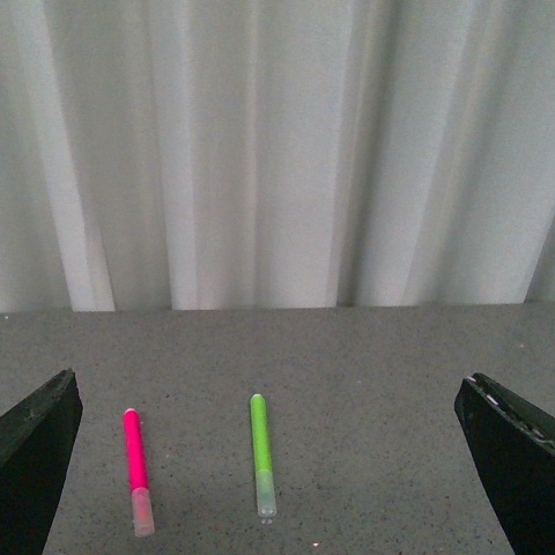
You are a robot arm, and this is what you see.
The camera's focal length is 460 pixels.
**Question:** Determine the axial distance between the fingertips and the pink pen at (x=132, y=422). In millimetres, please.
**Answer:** 248 mm.

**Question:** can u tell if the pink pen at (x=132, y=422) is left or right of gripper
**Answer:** Left.

